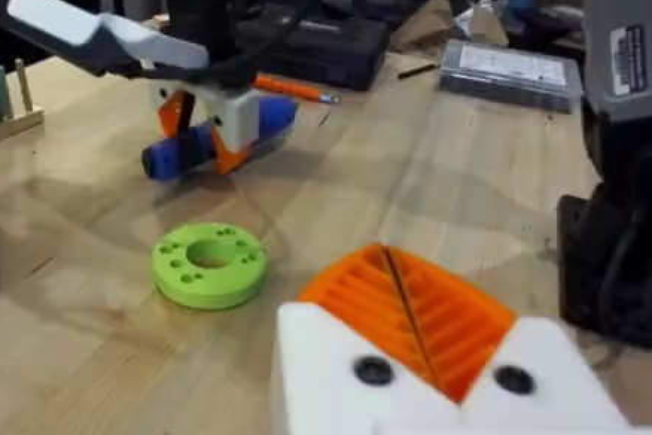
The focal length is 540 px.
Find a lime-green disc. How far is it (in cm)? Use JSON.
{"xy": [207, 255], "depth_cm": 43.7}
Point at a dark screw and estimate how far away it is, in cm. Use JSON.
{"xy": [372, 368], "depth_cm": 11.5}
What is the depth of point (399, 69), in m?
0.874
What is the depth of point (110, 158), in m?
0.570
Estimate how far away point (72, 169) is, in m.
0.548
